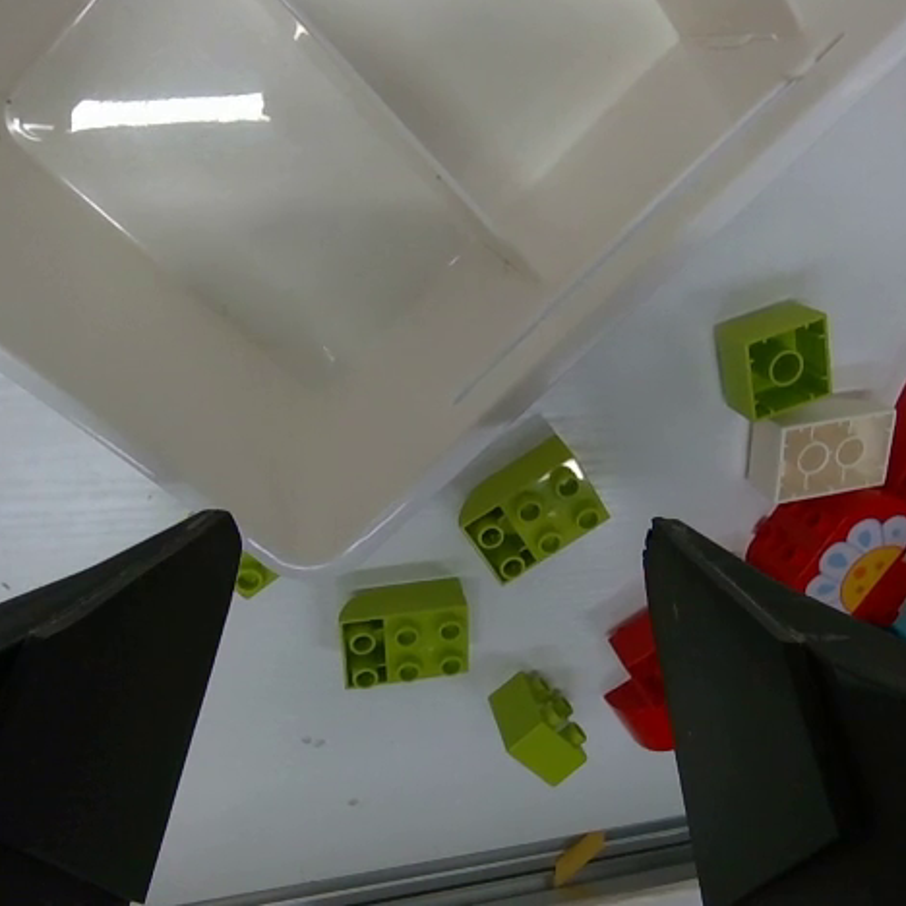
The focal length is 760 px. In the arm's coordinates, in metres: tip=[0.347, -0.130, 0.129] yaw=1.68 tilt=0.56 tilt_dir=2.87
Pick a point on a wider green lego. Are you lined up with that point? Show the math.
Wider green lego: at (537, 504)
Spot straight below the gripper: (406, 471)
Offset right in the picture ≈ 0.055 m
Offset up in the picture ≈ -0.043 m
Picture right, in the arm's axes = (cos(yaw), sin(yaw)) = (cos(1.68), sin(1.68)) = (-0.109, 0.994)
Picture up, in the arm's axes = (-sin(yaw), cos(yaw)) = (-0.994, -0.109)
Move = offset right × picture right + offset up × picture up = 0.055 × (-0.109, 0.994) + (-0.043) × (-0.994, -0.109) = (0.037, 0.059) m
Target = tip + move = (0.347, -0.130) + (0.037, 0.059) = (0.384, -0.071) m
Distance to move = √(0.037² + 0.059²) = 0.070 m
Lined up (within 0.02 m)? 0.070 ≥ 0.02, so no
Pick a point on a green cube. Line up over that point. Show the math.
Green cube: at (250, 585)
Spot straight below the gripper: (406, 471)
Offset right in the picture ≈ -0.043 m
Offset up in the picture ≈ -0.065 m
Picture right, in the arm's axes = (cos(yaw), sin(yaw)) = (cos(1.68), sin(1.68)) = (-0.109, 0.994)
Picture up, in the arm's axes = (-sin(yaw), cos(yaw)) = (-0.994, -0.109)
Move = offset right × picture right + offset up × picture up = -0.043 × (-0.109, 0.994) + (-0.065) × (-0.994, -0.109) = (0.069, -0.036) m
Target = tip + move = (0.347, -0.130) + (0.069, -0.036) = (0.416, -0.166) m
Distance to move = √(0.069² + (-0.036)²) = 0.078 m
Already lined up (within 0.02 m)? 0.078 ≥ 0.02, so no
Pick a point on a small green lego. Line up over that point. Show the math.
Small green lego: at (769, 349)
Spot straight below the gripper: (406, 471)
Offset right in the picture ≈ 0.138 m
Offset up in the picture ≈ 0.007 m
Picture right, in the arm's axes = (cos(yaw), sin(yaw)) = (cos(1.68), sin(1.68)) = (-0.109, 0.994)
Picture up, in the arm's axes = (-sin(yaw), cos(yaw)) = (-0.994, -0.109)
Move = offset right × picture right + offset up × picture up = 0.138 × (-0.109, 0.994) + 0.007 × (-0.994, -0.109) = (-0.022, 0.136) m
Target = tip + move = (0.347, -0.130) + (-0.022, 0.136) = (0.325, 0.006) m
Distance to move = √((-0.022)² + 0.136²) = 0.138 m
Already lined up (within 0.02 m)? 0.138 ≥ 0.02, so no
